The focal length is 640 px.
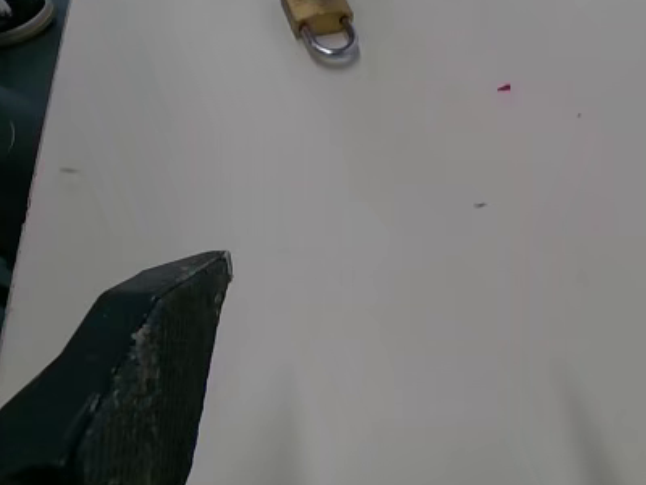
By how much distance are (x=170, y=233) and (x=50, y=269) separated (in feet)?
0.117

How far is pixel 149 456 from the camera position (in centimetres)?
7.4

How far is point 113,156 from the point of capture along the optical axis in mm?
217

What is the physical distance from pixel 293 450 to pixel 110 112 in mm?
131

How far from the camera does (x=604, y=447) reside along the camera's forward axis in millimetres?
173

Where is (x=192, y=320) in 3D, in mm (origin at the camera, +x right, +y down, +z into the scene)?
(-17, 10, 88)

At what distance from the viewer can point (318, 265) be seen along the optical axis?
198 mm

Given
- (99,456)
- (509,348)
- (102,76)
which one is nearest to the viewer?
(99,456)

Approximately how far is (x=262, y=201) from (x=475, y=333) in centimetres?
7.9

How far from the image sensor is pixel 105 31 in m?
0.243

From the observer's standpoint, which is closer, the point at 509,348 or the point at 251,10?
the point at 509,348

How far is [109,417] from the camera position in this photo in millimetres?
66

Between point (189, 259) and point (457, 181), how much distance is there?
0.442 feet

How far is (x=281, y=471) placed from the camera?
16.9 centimetres

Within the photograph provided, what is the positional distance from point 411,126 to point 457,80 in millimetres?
30

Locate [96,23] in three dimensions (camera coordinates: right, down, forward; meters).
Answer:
(-0.085, -0.083, 0.245)

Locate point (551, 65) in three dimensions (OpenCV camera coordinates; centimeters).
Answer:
(8.9, -6.9, 23.9)

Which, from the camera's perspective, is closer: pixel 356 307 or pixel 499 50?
pixel 356 307

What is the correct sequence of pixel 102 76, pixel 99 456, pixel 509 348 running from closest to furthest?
pixel 99 456 < pixel 509 348 < pixel 102 76

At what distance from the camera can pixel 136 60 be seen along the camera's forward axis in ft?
0.775

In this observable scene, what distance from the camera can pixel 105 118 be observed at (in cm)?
22.4

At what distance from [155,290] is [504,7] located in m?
0.223
